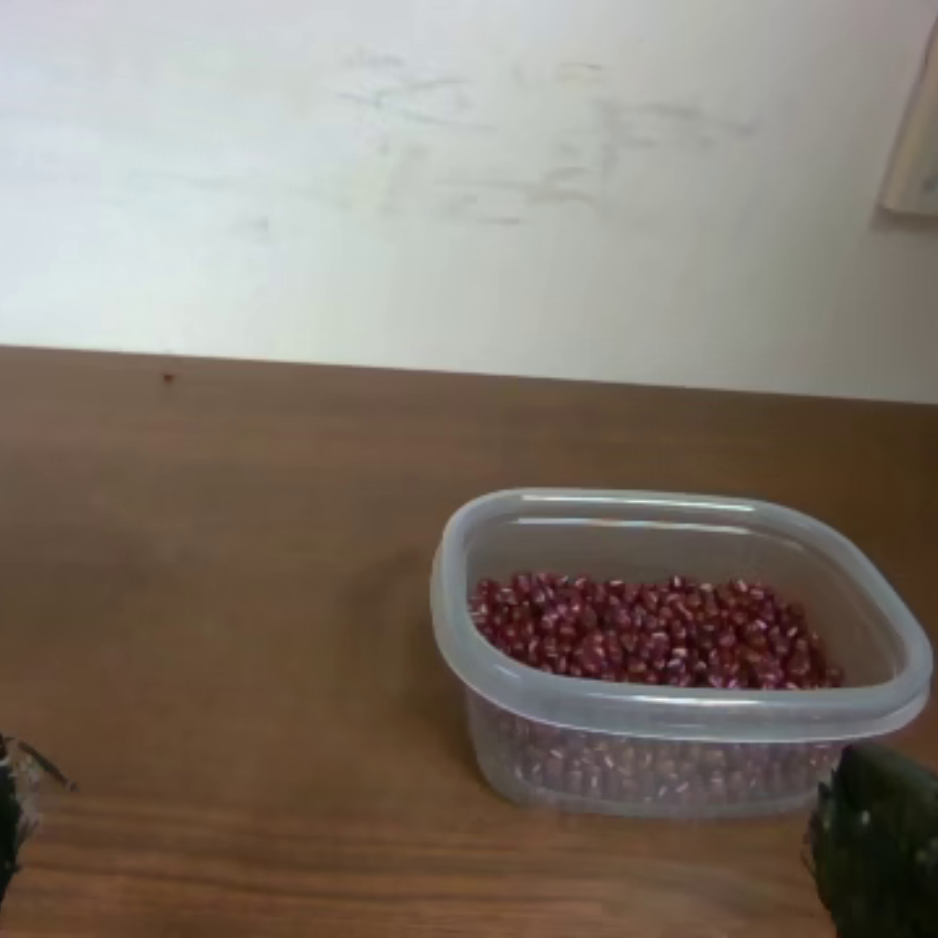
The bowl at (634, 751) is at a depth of 26.5 cm.
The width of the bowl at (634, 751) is 15.6 cm.
